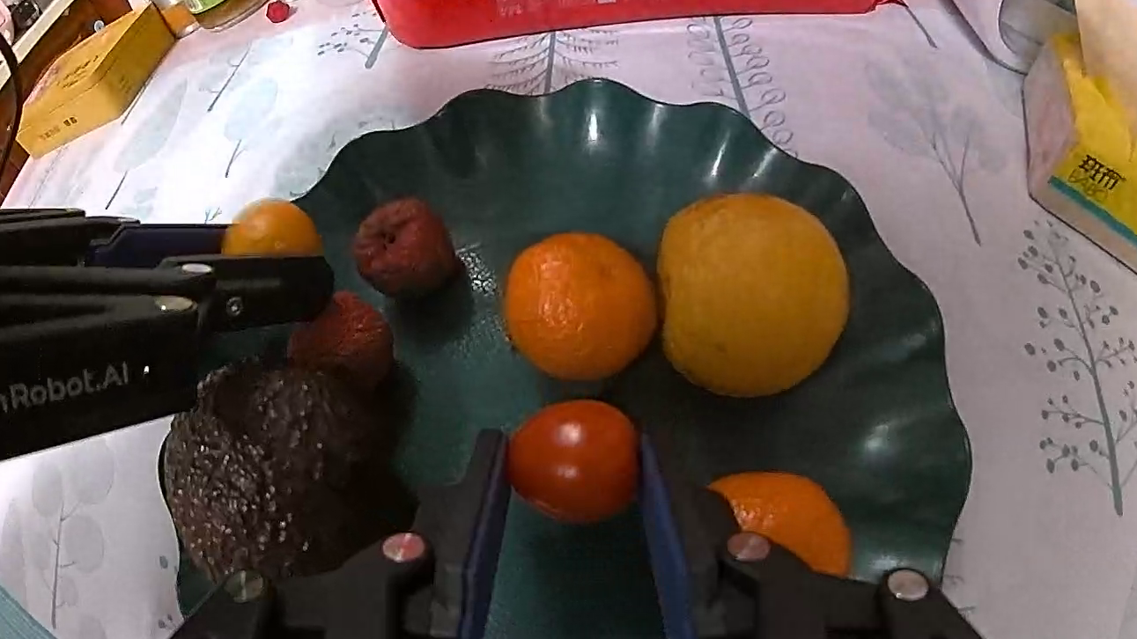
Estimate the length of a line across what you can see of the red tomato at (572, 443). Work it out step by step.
Real size ≈ 2.7 cm
Endpoints: (572, 400), (572, 523)
Size in the image = 523 − 400 = 123 px
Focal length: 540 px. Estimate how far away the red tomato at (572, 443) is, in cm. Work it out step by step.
Depth = focal length × real size / size in the image = 540 × 2.7 / 123 = 11.9 cm
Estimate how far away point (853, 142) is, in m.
0.20
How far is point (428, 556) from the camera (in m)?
0.08
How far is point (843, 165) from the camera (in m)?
0.19
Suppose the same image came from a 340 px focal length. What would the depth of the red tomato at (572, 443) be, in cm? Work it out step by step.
Depth = focal length × real size / size in the image = 340 × 2.7 / 123 = 7.5 cm
